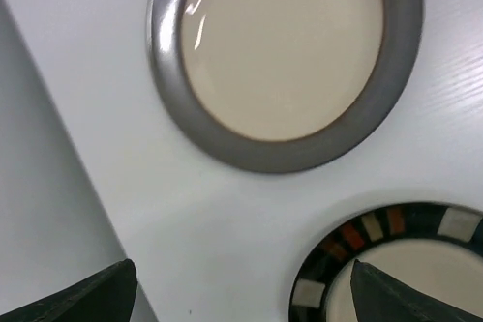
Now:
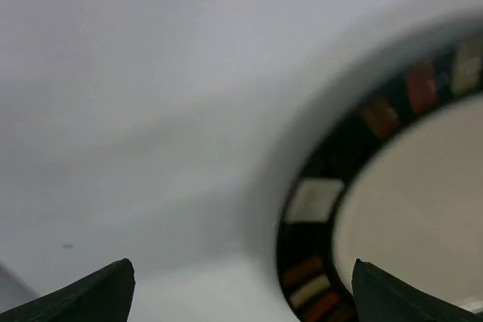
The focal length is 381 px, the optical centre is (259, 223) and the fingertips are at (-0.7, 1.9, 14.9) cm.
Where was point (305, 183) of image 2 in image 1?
[302, 281]
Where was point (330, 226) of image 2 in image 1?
[322, 311]
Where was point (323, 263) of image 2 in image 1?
out of view
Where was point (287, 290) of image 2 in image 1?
out of view
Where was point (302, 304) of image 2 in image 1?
out of view
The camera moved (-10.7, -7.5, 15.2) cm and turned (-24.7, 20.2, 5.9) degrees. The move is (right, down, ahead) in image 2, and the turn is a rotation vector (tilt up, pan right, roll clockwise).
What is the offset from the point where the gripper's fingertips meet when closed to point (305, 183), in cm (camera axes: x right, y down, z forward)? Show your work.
Match in image 1: (302, 281)
Lens distortion: small
Corrected for the turn = (302, 281) rotated by (24.7, -20.2, -5.9) degrees = (160, 114)
Shift in x = 160 - 305 = -145 px
Pixels from centre = 160 - 259 = -99 px
Depth = (focal length * move right - pixels from centre * move ahead) / shift = (381 * (-10.7) - (-99) * 15.2) / (-145) = (-4076.7 - (-1504.8)) / (-145) = -2571.9 / (-145) = 17.7 cm
Right of the camera = (x - centre x) * depth / focal length = (305 - 259) * 17.7 / 381 = 2.1 cm
Down from the camera = (y - centre y) * depth / focal length = (183 - 223) * 17.7 / 381 = -1.9 cm
Offset = (right, down, depth) - fingertips = (2.1, -1.9, 17.7) - (-0.7, 1.9, 14.9) = (2.8, -3.8, 2.8) cm
Between the fingers? no
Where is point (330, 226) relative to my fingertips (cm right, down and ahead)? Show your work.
Match in image 1: (322, 311)
Lens distortion: small
Corrected for the turn = (322, 311) rotated by (24.7, -20.2, -5.9) degrees = (184, 143)
Shift in x = 184 - 330 = -146 px
Pixels from centre = 184 - 259 = -75 px
Depth = (focal length * move right - pixels from centre * move ahead) / shift = (381 * (-10.7) - (-75) * 15.2) / (-146) = (-4076.7 - (-1140)) / (-146) = -2936.7 / (-146) = 20.1 cm
Right of the camera = (x - centre x) * depth / focal length = (330 - 259) * 20.1 / 381 = 3.7 cm
Down from the camera = (y - centre y) * depth / focal length = (226 - 223) * 20.1 / 381 = 0.2 cm
Offset = (right, down, depth) - fingertips = (3.7, 0.2, 20.1) - (-0.7, 1.9, 14.9) = (4.4, -1.7, 5.2) cm
Between the fingers? no
